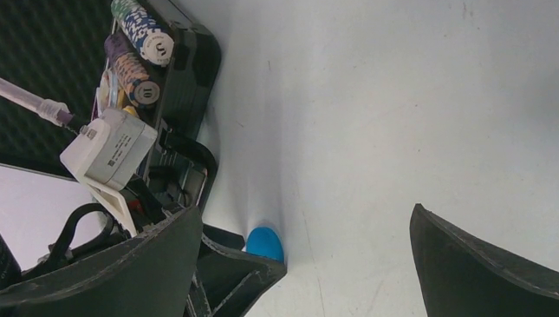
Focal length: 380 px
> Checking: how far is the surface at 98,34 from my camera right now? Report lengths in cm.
54.2
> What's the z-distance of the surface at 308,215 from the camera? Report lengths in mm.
289
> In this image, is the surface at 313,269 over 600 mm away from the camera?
No
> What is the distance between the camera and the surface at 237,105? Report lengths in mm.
377
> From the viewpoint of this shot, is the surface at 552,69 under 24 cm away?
Yes
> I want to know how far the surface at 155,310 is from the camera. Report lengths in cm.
10.6
